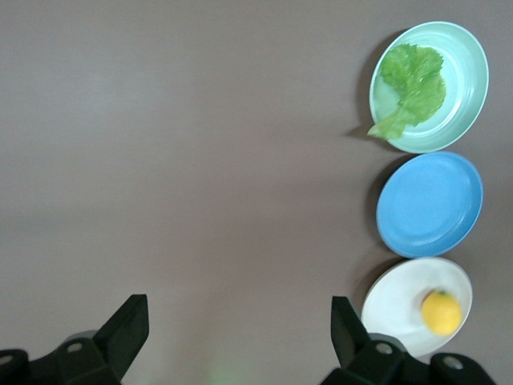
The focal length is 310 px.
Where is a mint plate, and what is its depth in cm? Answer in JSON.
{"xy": [468, 72], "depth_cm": 49.8}
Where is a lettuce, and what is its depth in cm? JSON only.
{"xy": [414, 83], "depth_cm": 49.1}
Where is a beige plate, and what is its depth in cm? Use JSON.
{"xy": [397, 301], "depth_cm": 62.0}
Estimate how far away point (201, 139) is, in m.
0.499
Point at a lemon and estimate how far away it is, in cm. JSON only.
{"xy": [442, 312], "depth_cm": 58.3}
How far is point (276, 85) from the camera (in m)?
0.488
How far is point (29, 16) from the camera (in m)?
0.431
